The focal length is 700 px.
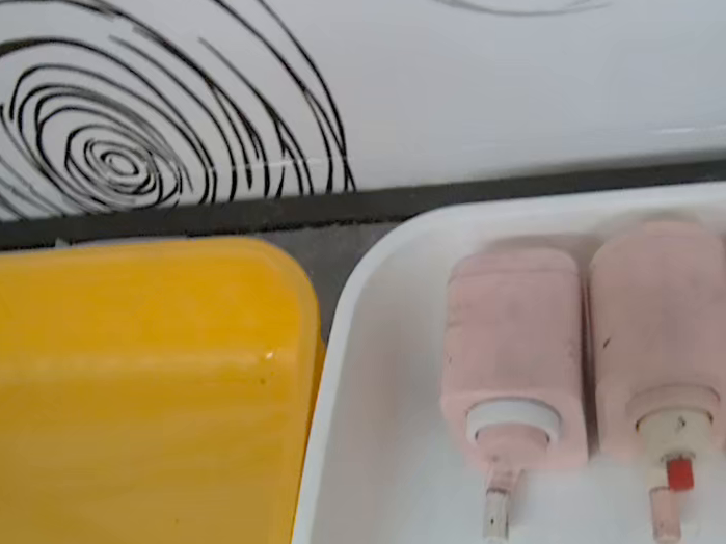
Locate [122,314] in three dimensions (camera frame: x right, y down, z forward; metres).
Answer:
(-0.115, 0.023, 0.379)

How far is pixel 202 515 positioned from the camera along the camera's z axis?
0.34 m

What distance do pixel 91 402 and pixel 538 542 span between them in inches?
9.75

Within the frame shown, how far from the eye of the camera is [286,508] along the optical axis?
25.6 centimetres

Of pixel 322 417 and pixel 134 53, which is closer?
pixel 322 417

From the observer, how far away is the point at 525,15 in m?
0.36

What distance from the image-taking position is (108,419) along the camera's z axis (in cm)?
39.0

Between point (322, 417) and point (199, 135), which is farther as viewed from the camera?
point (199, 135)

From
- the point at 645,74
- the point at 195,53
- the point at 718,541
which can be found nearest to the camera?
the point at 718,541

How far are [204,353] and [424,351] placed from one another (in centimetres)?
12.4

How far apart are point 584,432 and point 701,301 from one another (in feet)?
0.21

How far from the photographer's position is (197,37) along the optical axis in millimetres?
412

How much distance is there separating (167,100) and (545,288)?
27.2 cm

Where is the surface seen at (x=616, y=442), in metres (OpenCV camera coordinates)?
(0.097, 0.061, 0.249)

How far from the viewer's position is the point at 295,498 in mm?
257

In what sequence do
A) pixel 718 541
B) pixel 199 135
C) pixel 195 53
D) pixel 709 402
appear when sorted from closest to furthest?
pixel 709 402, pixel 718 541, pixel 195 53, pixel 199 135

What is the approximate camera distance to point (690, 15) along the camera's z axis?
13.16 inches

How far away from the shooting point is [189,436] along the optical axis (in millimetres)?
368

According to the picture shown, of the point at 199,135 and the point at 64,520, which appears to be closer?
the point at 64,520

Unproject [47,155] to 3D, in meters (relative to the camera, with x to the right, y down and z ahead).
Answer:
(-0.188, -0.062, 0.496)

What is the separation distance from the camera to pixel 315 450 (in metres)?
0.26

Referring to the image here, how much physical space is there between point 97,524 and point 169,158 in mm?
214

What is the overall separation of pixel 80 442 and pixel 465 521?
209 mm
